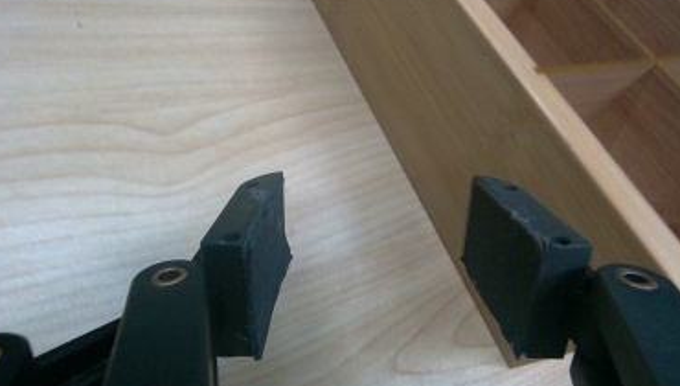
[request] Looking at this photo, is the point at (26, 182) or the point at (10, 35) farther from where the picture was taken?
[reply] The point at (10, 35) is the farther one.
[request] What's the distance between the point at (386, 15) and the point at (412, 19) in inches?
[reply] Somewhere around 0.7 inches.
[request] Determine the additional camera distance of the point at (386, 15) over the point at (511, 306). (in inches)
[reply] The point at (386, 15) is 3.7 inches farther back.
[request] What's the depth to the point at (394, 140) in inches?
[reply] Close to 7.5 inches.
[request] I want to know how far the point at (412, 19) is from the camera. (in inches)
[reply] Looks like 6.4 inches.
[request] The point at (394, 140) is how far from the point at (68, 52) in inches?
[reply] Around 5.9 inches, point to point.
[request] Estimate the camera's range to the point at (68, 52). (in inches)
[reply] Maybe 6.9 inches.
